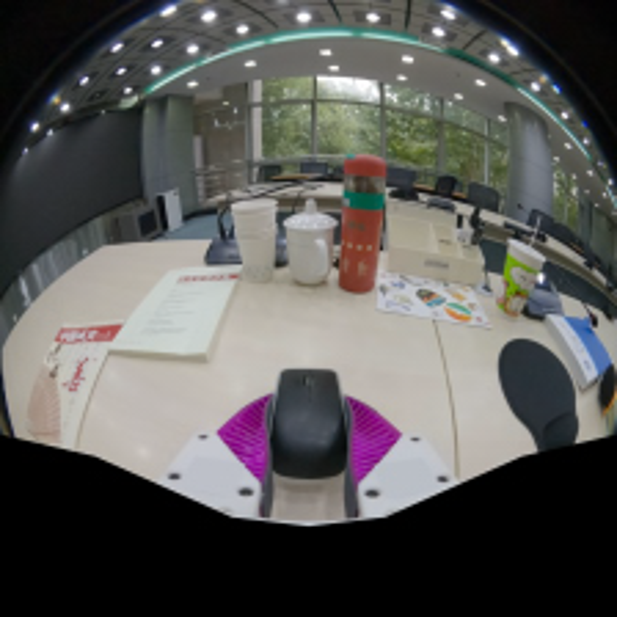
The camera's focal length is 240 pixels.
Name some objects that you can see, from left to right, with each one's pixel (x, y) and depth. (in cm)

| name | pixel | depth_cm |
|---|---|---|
| white paper document | [183, 315] | 33.4 |
| white paper cup | [257, 252] | 40.3 |
| black office chair | [265, 172] | 406.6 |
| white lidded mug | [309, 235] | 35.7 |
| black office chair | [320, 169] | 369.4 |
| red thermos bottle | [364, 174] | 29.8 |
| sticker sheet | [411, 296] | 39.7 |
| beige box | [422, 241] | 46.0 |
| black office chair | [444, 185] | 219.1 |
| black office chair | [480, 194] | 218.1 |

